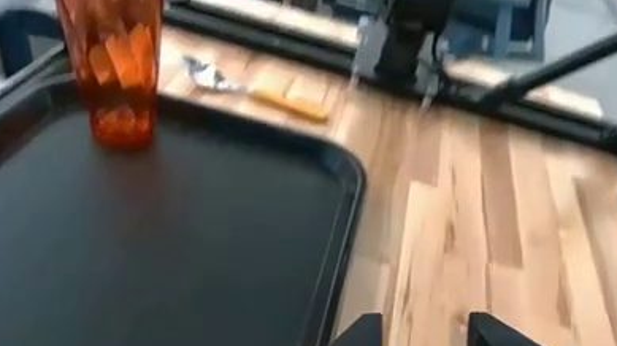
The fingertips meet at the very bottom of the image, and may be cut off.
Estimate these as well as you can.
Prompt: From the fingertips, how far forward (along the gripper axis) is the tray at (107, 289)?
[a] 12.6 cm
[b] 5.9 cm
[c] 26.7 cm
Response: c

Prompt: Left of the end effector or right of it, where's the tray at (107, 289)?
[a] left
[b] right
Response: a

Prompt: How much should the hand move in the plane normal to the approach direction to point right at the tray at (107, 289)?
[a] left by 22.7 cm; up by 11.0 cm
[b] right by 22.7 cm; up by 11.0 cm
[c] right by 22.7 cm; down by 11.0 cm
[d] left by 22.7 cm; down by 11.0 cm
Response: d

